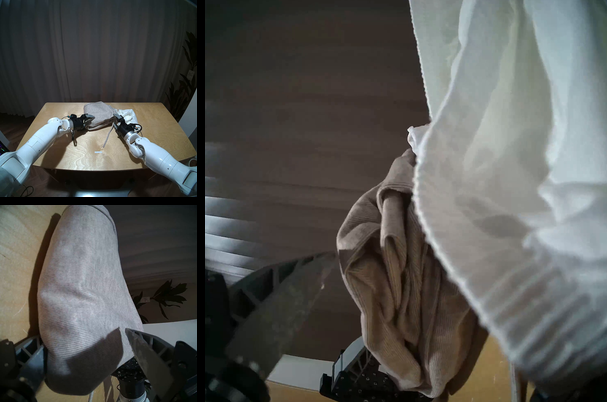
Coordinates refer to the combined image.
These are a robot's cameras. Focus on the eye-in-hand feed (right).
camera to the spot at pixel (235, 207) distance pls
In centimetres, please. 115.1 cm.
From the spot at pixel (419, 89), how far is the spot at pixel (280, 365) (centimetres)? 183.0 cm.
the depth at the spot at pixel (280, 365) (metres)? 1.085 m.
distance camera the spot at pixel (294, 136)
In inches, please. 34.4 in.
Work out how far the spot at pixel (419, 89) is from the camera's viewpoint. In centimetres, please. 76.9 cm.
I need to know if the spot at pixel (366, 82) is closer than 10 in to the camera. No.
